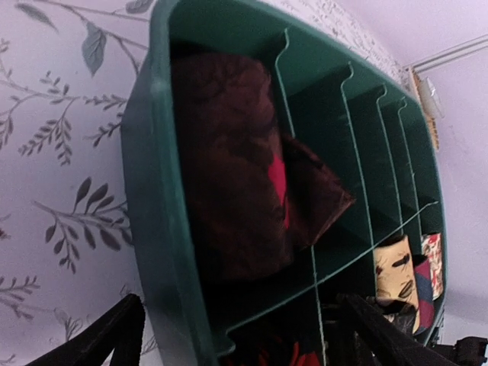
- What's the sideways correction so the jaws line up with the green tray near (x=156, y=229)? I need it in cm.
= 2.9 to the left
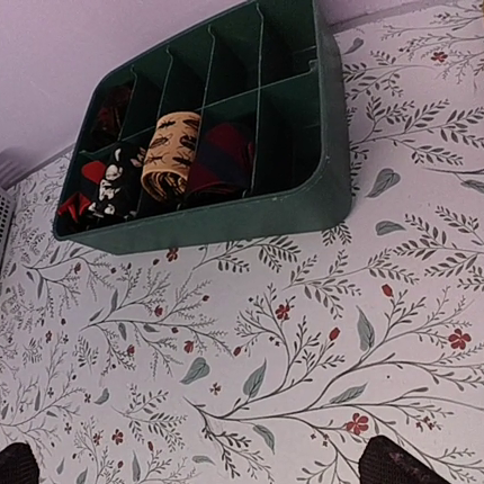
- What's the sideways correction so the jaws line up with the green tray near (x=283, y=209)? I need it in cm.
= 6.0 to the right
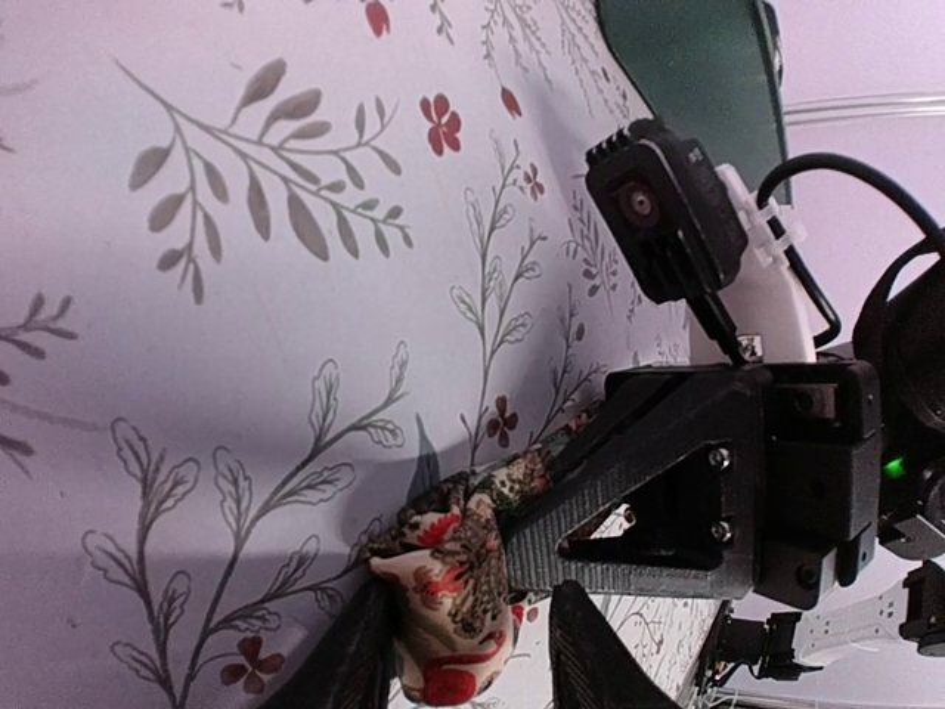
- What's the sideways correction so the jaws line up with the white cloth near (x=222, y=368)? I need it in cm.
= 3.9 to the left
